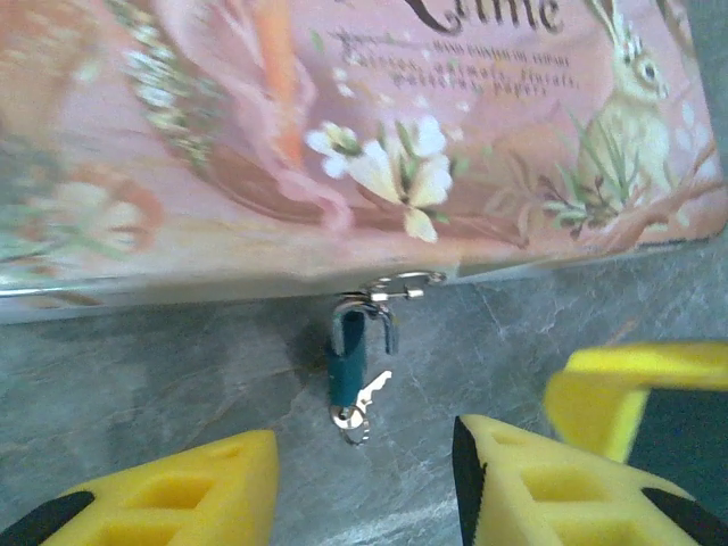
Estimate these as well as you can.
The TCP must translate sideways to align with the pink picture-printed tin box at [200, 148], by 0.033 meters left.
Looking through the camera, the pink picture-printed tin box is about 0.090 meters away.
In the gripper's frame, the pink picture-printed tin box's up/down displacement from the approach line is 0.056 meters up.
